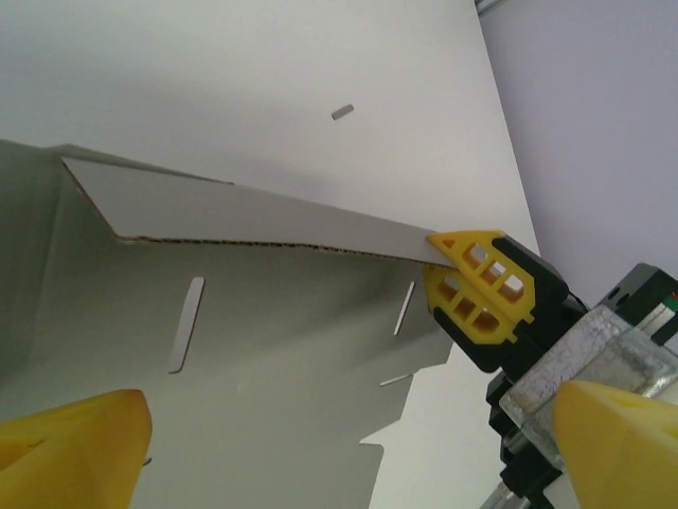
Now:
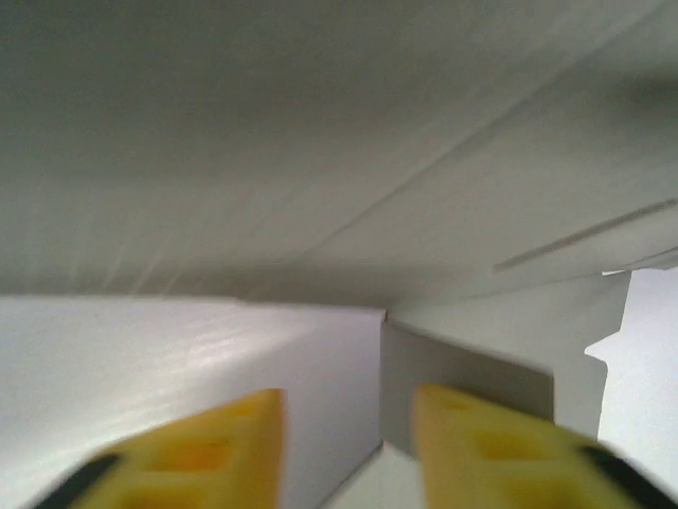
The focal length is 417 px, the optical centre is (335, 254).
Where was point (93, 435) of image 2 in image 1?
out of view
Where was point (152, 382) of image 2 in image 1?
out of view
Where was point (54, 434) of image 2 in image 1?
out of view
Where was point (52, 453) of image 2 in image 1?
out of view
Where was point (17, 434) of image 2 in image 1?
out of view
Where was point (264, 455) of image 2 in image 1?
on the gripper
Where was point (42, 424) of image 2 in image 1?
out of view
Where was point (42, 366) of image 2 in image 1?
out of view
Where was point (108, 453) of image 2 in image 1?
on the gripper
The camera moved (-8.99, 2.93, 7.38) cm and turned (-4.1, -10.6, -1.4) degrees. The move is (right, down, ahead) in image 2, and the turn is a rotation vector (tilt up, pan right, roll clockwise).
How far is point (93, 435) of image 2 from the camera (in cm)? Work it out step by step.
Same point in image 1: out of view, so can't triangulate
Depth ≈ 12.2 cm
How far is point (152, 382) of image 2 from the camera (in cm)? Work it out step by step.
Same point in image 1: out of view, so can't triangulate
Depth ≈ 13.3 cm
